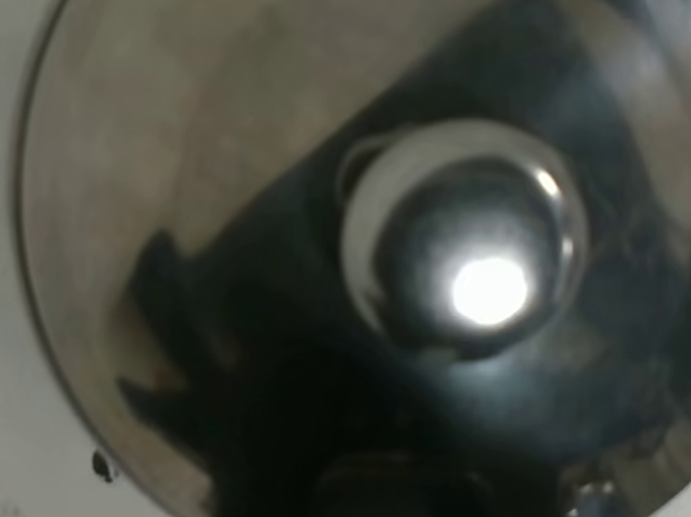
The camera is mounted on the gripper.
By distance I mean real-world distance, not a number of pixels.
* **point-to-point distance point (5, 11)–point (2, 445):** 8.8cm
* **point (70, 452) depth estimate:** 19.7cm
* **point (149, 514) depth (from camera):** 19.7cm
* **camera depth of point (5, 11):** 19.2cm
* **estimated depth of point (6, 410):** 19.6cm
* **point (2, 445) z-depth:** 19.6cm
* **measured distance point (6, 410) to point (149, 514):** 3.7cm
